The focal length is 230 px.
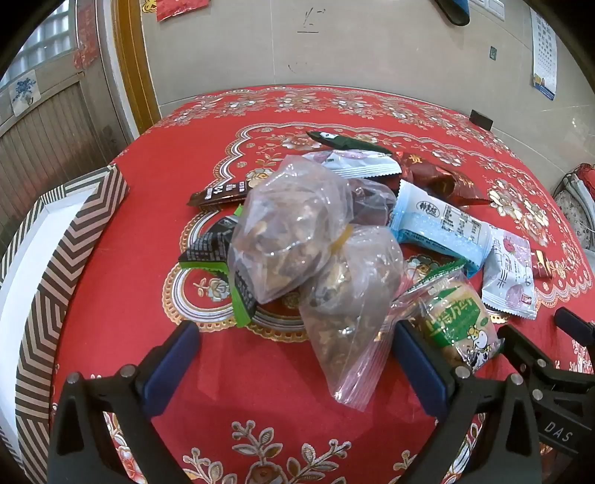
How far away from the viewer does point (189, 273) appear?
134mm

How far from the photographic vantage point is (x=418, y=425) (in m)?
0.078

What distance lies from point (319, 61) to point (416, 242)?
1.844ft

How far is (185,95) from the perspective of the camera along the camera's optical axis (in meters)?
0.489

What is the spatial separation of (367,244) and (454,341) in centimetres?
6.5

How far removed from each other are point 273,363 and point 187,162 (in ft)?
0.737

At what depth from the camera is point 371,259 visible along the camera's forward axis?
0.085 meters

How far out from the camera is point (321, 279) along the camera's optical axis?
0.275 feet

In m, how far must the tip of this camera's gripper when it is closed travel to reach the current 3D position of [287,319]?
0.014

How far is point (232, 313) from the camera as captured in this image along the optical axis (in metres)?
0.119

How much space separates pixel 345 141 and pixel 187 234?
150 millimetres

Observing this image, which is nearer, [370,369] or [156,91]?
[370,369]

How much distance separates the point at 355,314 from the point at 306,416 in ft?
0.182

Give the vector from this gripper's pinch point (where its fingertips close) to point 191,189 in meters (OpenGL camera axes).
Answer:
(-0.094, 0.096, -0.058)

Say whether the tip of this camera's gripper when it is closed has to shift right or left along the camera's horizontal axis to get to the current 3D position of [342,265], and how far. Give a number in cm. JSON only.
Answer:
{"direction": "right", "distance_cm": 1.8}

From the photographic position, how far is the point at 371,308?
0.269 ft

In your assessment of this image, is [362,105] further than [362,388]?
Yes

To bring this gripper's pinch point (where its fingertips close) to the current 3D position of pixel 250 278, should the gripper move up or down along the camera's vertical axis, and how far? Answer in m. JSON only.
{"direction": "up", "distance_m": 0.027}

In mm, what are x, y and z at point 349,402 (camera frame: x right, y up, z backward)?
(24, -63, -81)

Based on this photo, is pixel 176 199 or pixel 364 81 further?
pixel 364 81

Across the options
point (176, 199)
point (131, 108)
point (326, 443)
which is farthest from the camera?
point (131, 108)

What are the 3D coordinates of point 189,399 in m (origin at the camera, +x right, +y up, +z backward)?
(-0.052, -0.072, -0.090)

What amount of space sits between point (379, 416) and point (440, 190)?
0.171 metres

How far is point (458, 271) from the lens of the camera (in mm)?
110

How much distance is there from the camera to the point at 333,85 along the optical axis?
0.471 metres

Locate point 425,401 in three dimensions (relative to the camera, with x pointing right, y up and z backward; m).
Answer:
(0.050, -0.055, -0.063)

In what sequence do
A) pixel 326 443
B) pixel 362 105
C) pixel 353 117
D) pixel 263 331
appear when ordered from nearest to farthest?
pixel 326 443 → pixel 263 331 → pixel 353 117 → pixel 362 105
